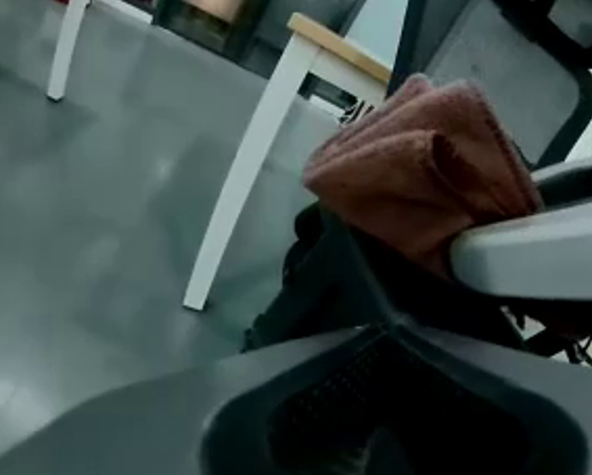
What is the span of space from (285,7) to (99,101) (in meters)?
1.896

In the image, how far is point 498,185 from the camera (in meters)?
0.104

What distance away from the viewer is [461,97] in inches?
3.93

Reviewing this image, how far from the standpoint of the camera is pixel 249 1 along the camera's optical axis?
92.79 inches

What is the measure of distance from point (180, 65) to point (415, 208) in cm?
249.0

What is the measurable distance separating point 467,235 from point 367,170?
0.155 feet

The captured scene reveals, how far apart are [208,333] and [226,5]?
274.6 centimetres

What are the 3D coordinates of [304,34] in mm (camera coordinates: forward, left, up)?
(434, 1, 312)

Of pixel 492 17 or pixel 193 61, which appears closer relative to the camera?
pixel 492 17

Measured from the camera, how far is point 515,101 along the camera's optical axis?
431 millimetres

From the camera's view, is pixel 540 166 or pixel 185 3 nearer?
pixel 540 166

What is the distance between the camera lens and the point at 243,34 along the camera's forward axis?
8.320 feet

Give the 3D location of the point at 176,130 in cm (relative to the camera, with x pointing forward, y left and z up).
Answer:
(148.1, 58.6, 48.6)

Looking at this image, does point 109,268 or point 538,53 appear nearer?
point 538,53

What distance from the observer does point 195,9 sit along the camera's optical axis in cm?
241.6

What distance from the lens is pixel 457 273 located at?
11.5 cm

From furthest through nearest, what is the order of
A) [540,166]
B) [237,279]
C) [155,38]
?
[155,38] → [237,279] → [540,166]

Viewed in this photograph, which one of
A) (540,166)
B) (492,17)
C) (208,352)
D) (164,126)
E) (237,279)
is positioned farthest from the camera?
(164,126)

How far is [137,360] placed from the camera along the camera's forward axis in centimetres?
71.7

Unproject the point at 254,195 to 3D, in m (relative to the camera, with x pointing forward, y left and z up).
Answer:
(1.388, 0.183, 0.176)

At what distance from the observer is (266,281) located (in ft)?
3.474

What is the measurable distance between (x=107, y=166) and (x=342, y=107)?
239.4cm

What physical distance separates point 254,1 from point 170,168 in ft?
6.776
